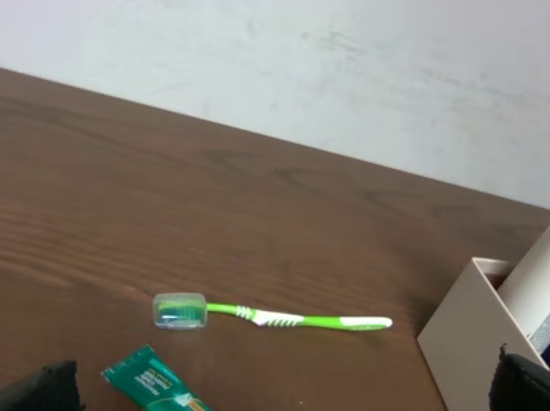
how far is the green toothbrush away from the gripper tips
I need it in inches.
9
